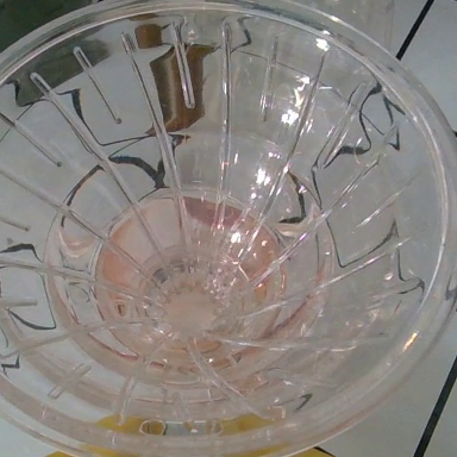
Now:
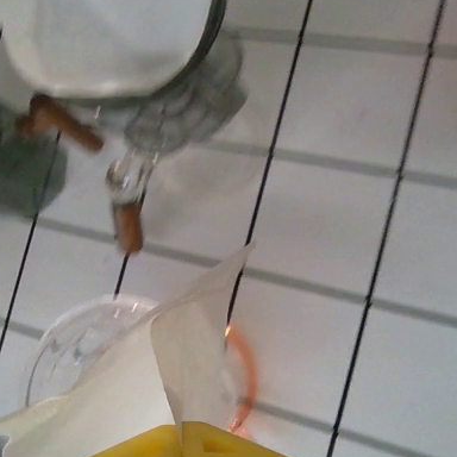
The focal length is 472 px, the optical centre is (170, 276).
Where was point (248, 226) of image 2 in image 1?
hidden
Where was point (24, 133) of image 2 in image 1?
out of view
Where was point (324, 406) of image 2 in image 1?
[388, 456]
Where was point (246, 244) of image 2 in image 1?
hidden
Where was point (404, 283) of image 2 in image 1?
out of view
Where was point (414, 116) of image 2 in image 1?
out of view
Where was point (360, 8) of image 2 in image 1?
out of view
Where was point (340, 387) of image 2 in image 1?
[419, 432]
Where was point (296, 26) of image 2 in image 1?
out of view
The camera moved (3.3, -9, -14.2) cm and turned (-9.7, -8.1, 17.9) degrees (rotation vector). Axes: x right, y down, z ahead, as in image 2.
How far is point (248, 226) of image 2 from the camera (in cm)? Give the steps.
Match in image 1: hidden, so can't triangulate
Depth by eye ~ 38.4 cm
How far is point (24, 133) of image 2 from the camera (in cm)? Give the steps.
Match in image 1: out of view, so can't triangulate
Depth by eye ~ 36.6 cm
